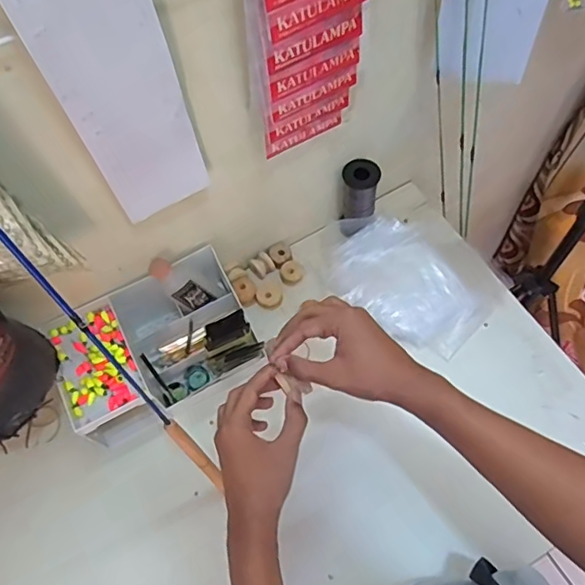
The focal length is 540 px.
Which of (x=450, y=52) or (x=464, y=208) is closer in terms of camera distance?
(x=450, y=52)

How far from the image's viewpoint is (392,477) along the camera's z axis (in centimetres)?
64.2

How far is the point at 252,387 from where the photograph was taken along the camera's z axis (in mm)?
503

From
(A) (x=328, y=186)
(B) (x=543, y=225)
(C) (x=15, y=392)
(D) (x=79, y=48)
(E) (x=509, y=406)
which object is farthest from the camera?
(B) (x=543, y=225)

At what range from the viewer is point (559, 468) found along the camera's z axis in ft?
1.288

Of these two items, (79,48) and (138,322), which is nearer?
(79,48)

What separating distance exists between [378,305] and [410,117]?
0.253 metres

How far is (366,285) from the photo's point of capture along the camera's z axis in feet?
2.380

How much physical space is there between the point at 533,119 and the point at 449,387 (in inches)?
24.86

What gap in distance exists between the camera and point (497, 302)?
72.1cm

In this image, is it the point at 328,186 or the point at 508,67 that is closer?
the point at 508,67

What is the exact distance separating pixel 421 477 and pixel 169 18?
0.538 metres

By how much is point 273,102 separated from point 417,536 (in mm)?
491

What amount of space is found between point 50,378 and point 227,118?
1.097ft

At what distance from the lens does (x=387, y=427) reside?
0.662 meters

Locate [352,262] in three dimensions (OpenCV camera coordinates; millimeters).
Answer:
(82, -41, 738)

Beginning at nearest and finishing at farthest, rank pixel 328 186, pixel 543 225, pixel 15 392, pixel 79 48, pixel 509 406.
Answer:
pixel 79 48 < pixel 15 392 < pixel 509 406 < pixel 328 186 < pixel 543 225

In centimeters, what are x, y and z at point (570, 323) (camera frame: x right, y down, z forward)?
(60.8, 6.8, 118.9)

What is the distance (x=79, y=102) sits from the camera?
0.422 meters

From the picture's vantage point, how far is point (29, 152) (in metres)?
0.468

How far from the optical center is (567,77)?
832 millimetres

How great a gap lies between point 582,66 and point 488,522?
0.669 m

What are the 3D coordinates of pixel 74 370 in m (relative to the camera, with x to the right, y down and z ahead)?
(-0.250, 0.089, 0.624)
